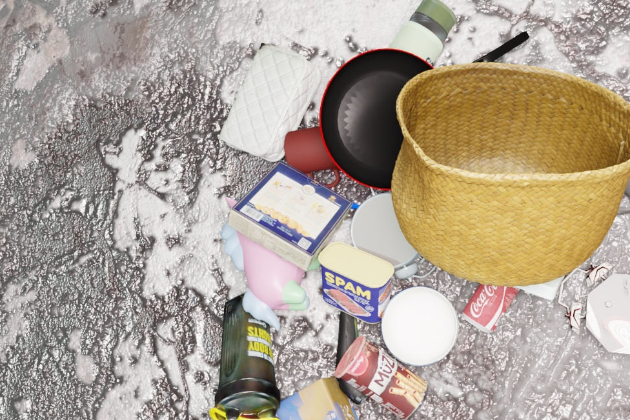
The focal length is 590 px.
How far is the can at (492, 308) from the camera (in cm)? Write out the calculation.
Edge pixels: (509, 287), (482, 330)
Actual span: about 7.6 cm
Apparent span = sqrt((509 - 482)^2 + (330 - 287)^2) = 51 px
Distance = focal length * actual span / apparent span = 590 * 7.6 / 51 = 87.9 cm
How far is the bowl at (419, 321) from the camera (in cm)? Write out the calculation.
Edge pixels: (419, 286), (419, 366)
Actual span: about 12.2 cm
Apparent span = 366 - 286 = 80 px
Distance = focal length * actual span / apparent span = 590 * 12.2 / 80 = 90.0 cm
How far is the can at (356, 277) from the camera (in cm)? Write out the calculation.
Edge pixels: (318, 258), (390, 290)
Actual span: about 12.3 cm
Apparent span = sqrt((390 - 318)^2 + (290 - 258)^2) = 79 px
Distance = focal length * actual span / apparent span = 590 * 12.3 / 79 = 91.9 cm
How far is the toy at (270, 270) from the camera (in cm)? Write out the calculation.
Edge pixels: (224, 250), (309, 302)
Actual span: about 16.4 cm
Apparent span = sqrt((309 - 224)^2 + (302 - 250)^2) = 100 px
Distance = focal length * actual span / apparent span = 590 * 16.4 / 100 = 96.8 cm
